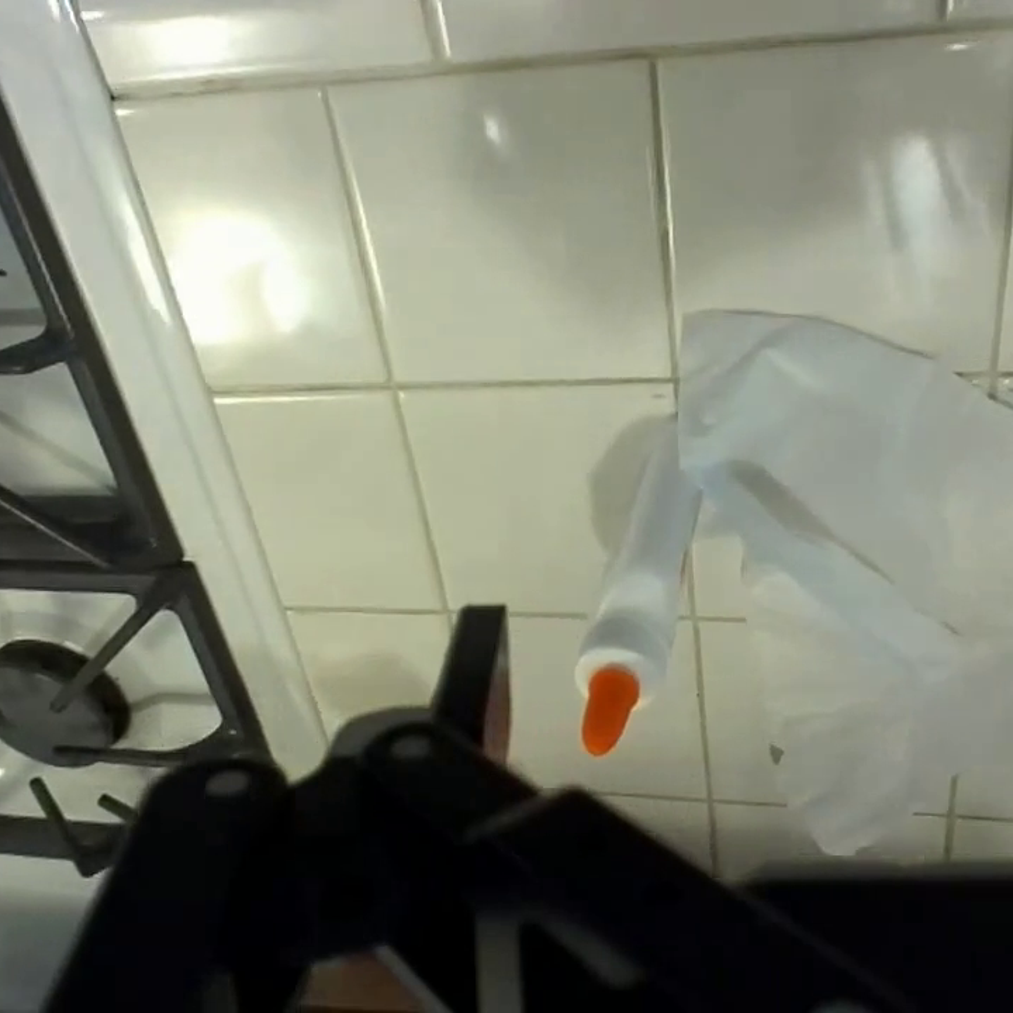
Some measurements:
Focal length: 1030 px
1. How much is the width of the white bottle located at <628, 638>? (Unit: centimeters)
2.5
